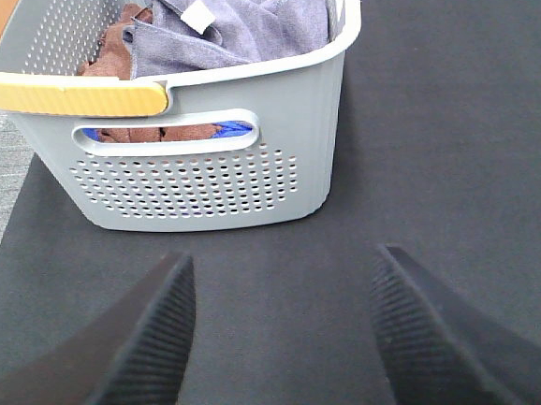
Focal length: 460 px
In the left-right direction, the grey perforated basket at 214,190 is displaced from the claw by 46 millimeters left.
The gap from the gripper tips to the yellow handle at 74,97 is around 199 millimeters.
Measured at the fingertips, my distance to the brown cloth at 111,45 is 434 millimeters.
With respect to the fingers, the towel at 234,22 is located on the left.
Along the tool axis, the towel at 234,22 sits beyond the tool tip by 387 millimeters.
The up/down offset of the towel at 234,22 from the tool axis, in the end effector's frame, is 36 millimeters up.
